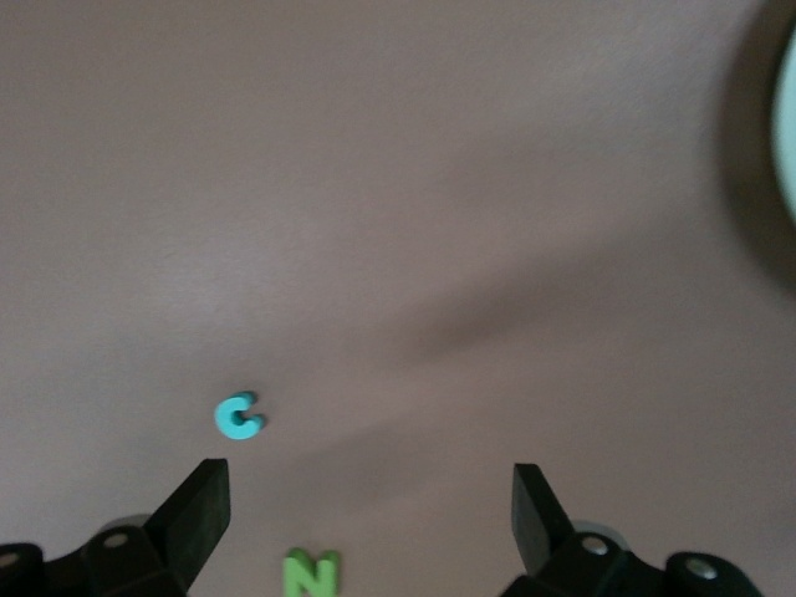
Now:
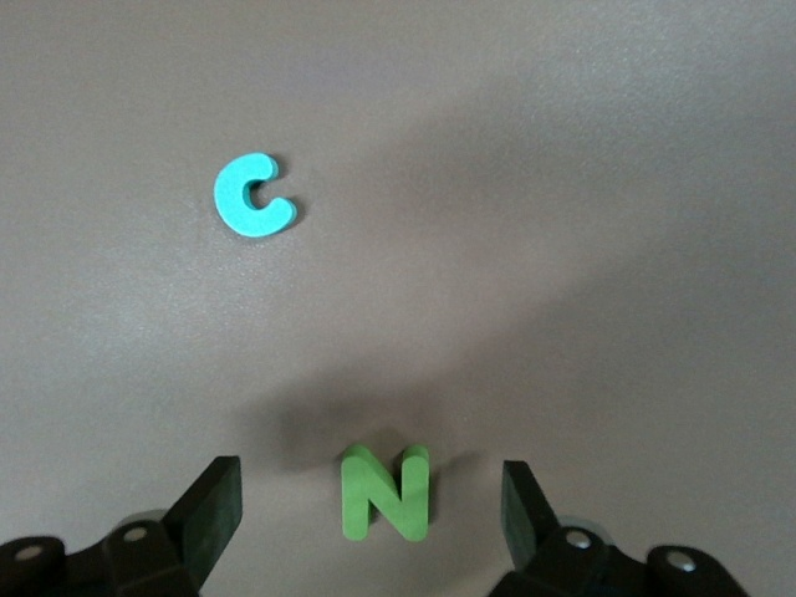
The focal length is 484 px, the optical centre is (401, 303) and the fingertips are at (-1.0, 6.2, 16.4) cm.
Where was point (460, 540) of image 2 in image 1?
out of view
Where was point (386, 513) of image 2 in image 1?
[308, 590]
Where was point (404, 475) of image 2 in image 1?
[319, 570]
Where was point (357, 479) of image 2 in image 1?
[291, 571]
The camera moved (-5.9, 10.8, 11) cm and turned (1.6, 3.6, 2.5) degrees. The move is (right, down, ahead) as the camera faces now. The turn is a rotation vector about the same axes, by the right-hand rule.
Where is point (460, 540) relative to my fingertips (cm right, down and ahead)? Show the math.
Match in image 1: out of view, so can't triangulate
Depth by eye ≈ 17.3 cm
Right of the camera = (x − centre x) × depth / focal length = (460 − 401) × 17.3 / 484 = 2.1 cm
Down from the camera = (y − centre y) × depth / focal length = (540 − 303) × 17.3 / 484 = 8.5 cm
From the fingertips = (right, down, depth) − fingertips = (2.1, 8.5, 17.3) − (-1.0, 6.2, 16.4) = (3.1, 2.3, 0.9) cm
Between the fingers? no
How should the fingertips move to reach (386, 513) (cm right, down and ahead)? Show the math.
Match in image 1: (308, 590)
Lens distortion: small
With the camera's turn undone = (308, 590) rotated by (-1.6, -3.6, -2.5) degrees = (288, 617)
Shift in y = 617 − 513 = 104 px
Pixels from centre = 617 − 303 = 314 px
Depth = (focal length × move down − pixels from centre × move ahead) / shift = (484 × 10.8 − 314 × 11) / 104 = (5227.2 − 3454) / 104 = 1773.2 / 104 = 17.1 cm
Right of the camera = (x − centre x) × depth / focal length = (386 − 401) × 17.1 / 484 = -0.5 cm
Down from the camera = (y − centre y) × depth / focal length = (513 − 303) × 17.1 / 484 = 7.4 cm
From the fingertips = (right, down, depth) − fingertips = (-0.5, 7.4, 17.1) − (-1.0, 6.2, 16.4) = (0.5, 1.2, 0.7) cm
Between the fingers? maybe
